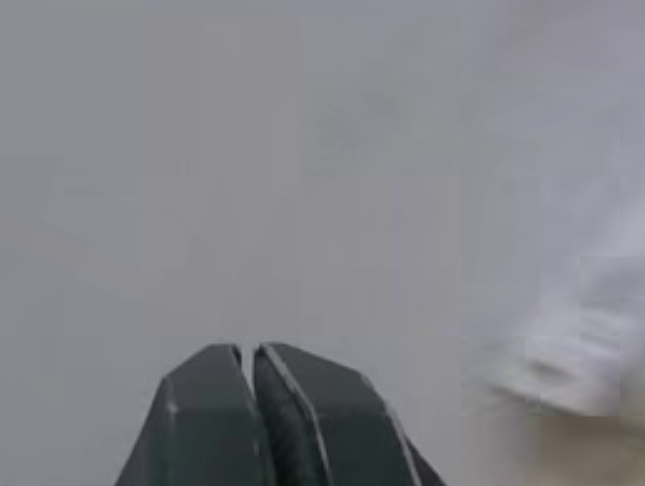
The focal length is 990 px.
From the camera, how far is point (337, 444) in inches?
2.87

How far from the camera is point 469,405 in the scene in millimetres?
568

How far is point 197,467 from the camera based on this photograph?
0.072 metres

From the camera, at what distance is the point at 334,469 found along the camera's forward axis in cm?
7.0
